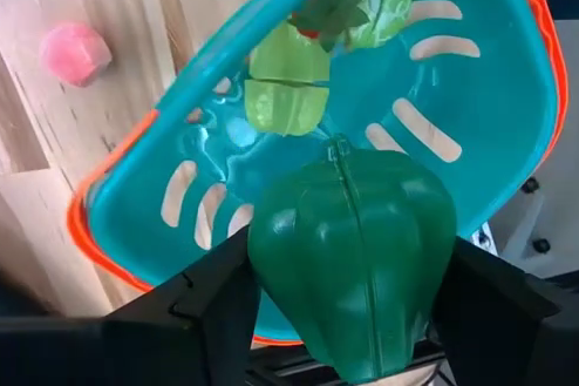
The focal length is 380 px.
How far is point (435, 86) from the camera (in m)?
0.262
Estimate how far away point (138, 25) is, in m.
0.214
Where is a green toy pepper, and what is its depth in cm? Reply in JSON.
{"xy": [353, 232], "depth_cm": 7.0}
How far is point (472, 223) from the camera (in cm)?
21.5
